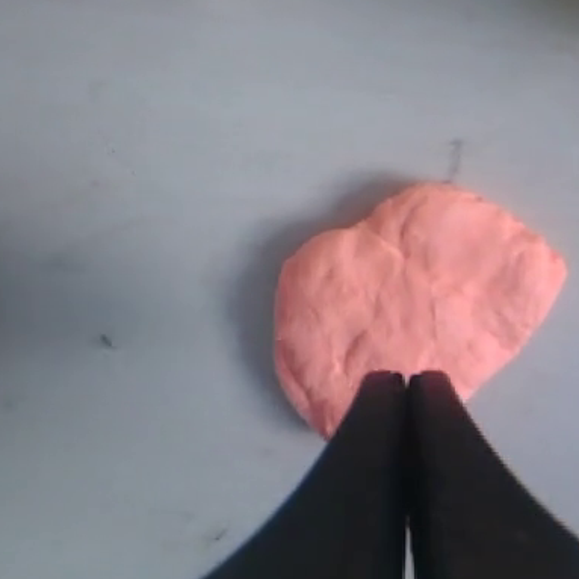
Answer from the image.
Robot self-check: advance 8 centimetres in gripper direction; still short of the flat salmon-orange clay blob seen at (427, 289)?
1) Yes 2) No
2) No
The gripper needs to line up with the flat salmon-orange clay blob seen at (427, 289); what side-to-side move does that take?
right: 0.4 centimetres
